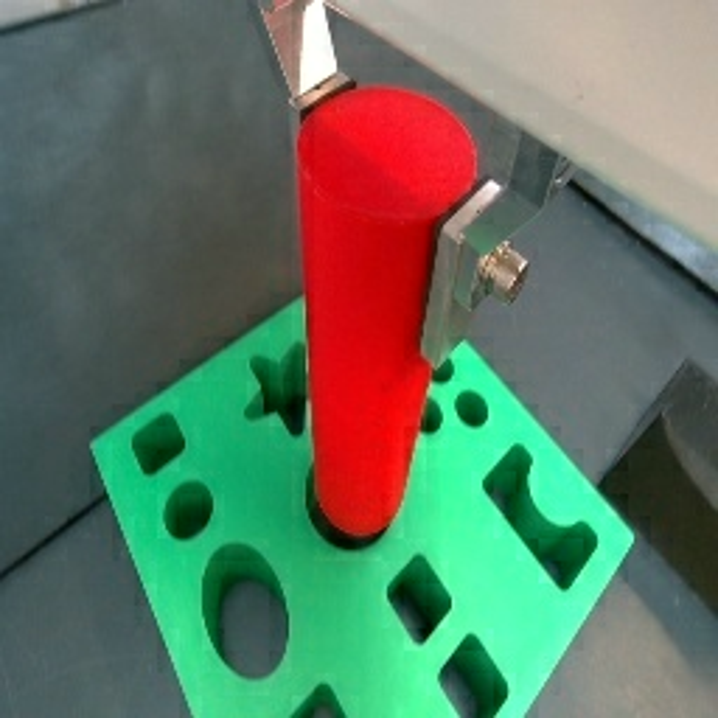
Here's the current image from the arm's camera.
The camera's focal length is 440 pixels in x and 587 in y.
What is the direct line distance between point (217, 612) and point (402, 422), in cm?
16
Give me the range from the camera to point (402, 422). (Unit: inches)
6
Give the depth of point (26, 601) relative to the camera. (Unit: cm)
26
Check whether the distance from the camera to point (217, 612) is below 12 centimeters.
No
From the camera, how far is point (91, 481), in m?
0.28
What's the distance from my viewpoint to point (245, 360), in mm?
291
